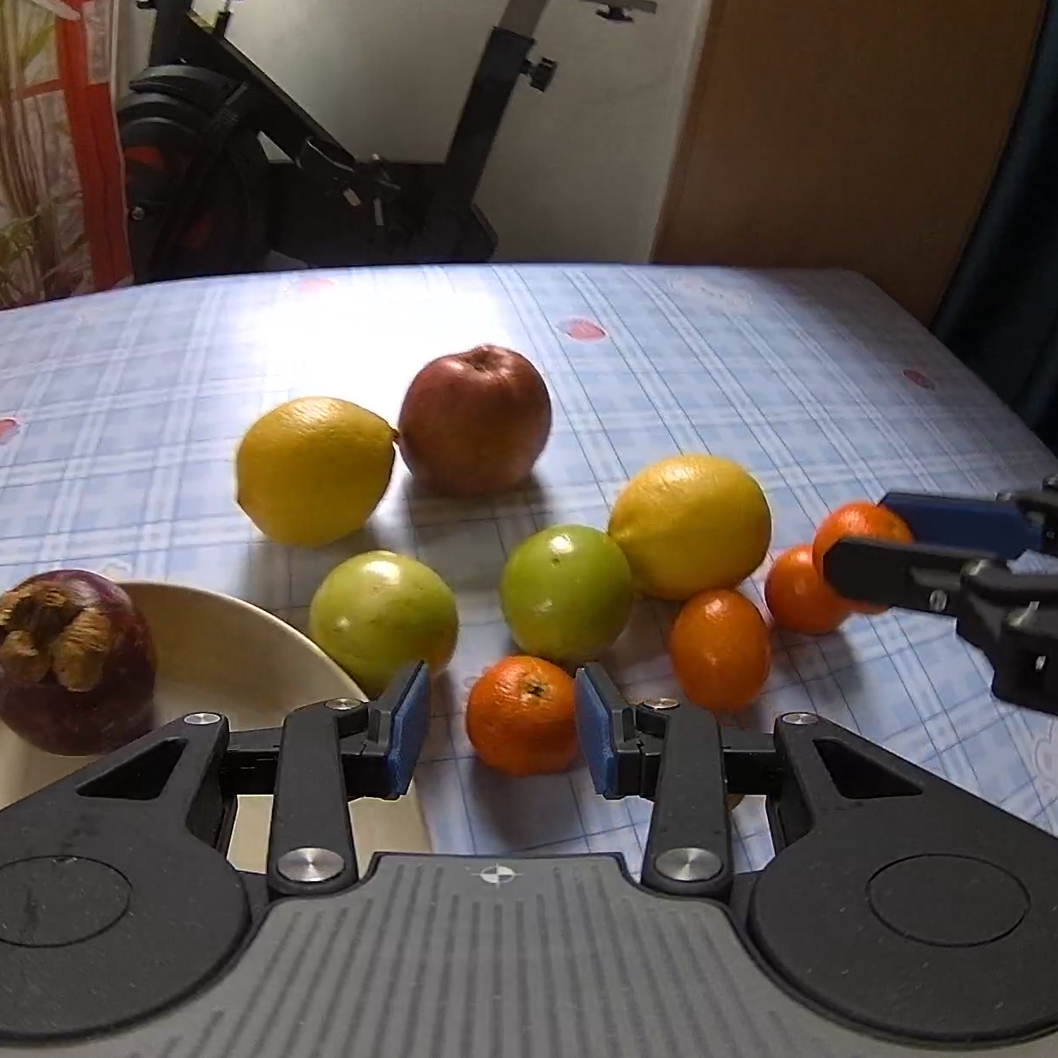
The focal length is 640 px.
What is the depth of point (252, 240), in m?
1.006
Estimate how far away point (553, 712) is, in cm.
18.1
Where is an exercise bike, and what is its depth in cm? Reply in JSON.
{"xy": [209, 203], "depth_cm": 95.1}
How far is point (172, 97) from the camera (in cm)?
80.4
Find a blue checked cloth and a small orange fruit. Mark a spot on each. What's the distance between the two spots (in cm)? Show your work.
Blue checked cloth: at (71, 432), depth ≈ 27.9 cm
Small orange fruit: at (519, 711), depth ≈ 18.1 cm
Offset across the image ≈ 25.1 cm
Depth offset = 27.9 − 18.1 = 9.8 cm
Total distance = √(offset across the image² + depth offset²) = √(25.1² + 9.8²) = 26.9 cm
